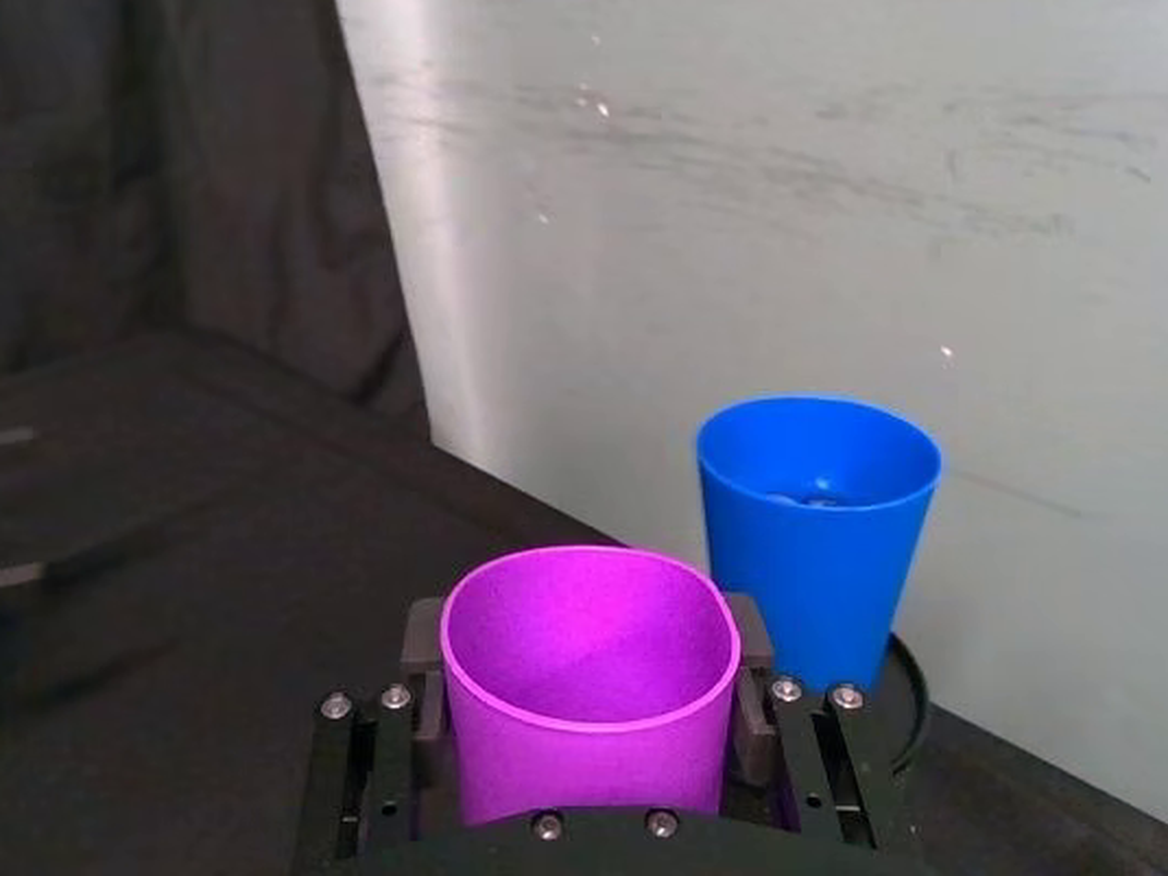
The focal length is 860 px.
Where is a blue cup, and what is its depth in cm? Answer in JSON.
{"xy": [815, 483], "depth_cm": 25.9}
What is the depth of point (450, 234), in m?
0.998
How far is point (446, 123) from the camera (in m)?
0.936
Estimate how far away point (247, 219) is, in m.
0.864
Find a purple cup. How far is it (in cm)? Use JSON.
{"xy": [592, 658], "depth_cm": 17.1}
